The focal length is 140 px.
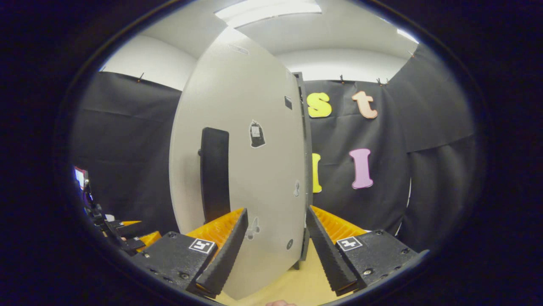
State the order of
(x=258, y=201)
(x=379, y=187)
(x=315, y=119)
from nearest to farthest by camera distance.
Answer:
(x=258, y=201) < (x=379, y=187) < (x=315, y=119)

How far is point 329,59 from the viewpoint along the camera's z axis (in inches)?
39.65

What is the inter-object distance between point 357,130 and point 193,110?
0.990 meters

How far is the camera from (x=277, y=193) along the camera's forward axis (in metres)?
0.280

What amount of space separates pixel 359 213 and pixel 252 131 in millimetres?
980

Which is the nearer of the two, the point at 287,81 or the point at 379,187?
the point at 287,81

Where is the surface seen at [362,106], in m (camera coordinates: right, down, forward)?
(0.690, -0.436, 0.815)

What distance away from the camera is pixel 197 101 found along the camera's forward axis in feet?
0.479

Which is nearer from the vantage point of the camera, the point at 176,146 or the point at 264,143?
the point at 176,146

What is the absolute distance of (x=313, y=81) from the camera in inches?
39.88

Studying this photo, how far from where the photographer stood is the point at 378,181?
716 mm

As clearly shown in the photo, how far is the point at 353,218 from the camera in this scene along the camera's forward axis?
76.0 cm

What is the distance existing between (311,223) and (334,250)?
6.0cm

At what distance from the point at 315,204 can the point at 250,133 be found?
83.4 cm

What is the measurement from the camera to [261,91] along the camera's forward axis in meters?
0.263

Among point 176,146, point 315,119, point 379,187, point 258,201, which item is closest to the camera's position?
point 176,146

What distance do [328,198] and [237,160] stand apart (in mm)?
838

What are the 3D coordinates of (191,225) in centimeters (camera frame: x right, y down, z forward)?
(-9.5, 9.1, 12.0)

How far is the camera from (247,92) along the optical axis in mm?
227

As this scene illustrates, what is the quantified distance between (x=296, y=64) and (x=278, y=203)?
153.5 centimetres

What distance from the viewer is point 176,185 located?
117mm

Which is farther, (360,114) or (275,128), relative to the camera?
(360,114)

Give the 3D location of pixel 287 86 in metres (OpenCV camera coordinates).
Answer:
(0.046, -0.246, 0.373)
